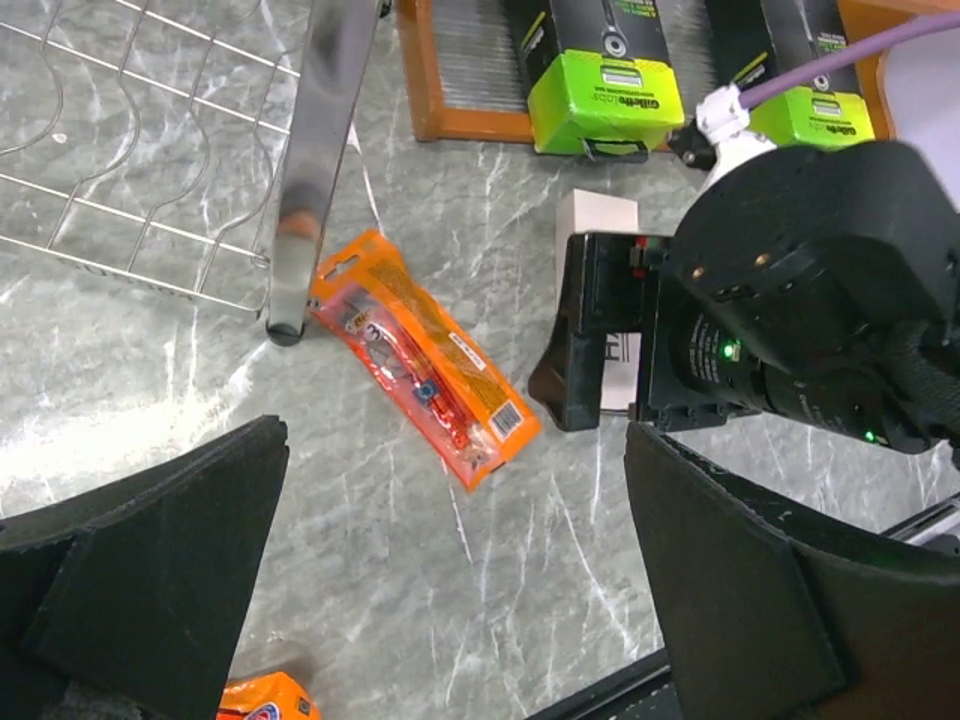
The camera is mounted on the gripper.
In the left-right direction, the orange pack at (411, 345) is displaced from the claw by 39 mm left.
The black-and-lime pack at (594, 60) sits 355 mm from the gripper's fingertips.
The remaining forward travel before the fingers are even with the orange pack at (411, 345) is 170 mm.
